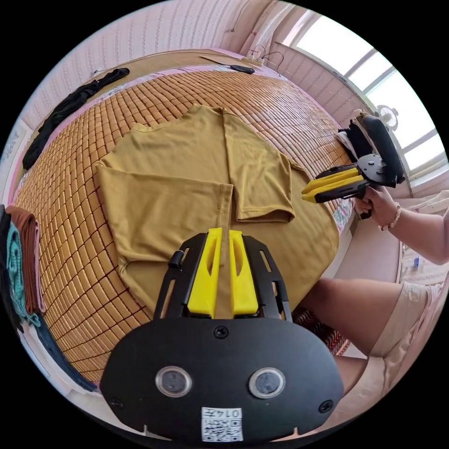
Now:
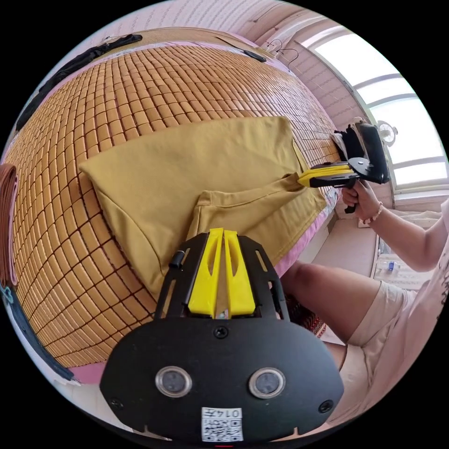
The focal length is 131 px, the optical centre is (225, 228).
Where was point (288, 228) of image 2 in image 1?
[298, 253]
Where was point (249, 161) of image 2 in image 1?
[251, 194]
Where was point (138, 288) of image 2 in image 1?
hidden
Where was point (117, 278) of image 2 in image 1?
[140, 314]
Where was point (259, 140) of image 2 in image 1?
[259, 167]
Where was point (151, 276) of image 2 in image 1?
hidden
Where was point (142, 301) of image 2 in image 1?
hidden
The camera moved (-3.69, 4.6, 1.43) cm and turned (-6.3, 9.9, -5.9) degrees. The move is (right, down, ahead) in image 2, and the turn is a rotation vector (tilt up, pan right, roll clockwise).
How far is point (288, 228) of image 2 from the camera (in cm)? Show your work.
In image 1: (298, 253)
Lens distortion: too large to triangulate
Estimated depth ≈ 31.2 cm
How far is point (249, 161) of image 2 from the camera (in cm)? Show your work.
In image 1: (251, 194)
Lens distortion: too large to triangulate
Estimated depth ≈ 27.3 cm
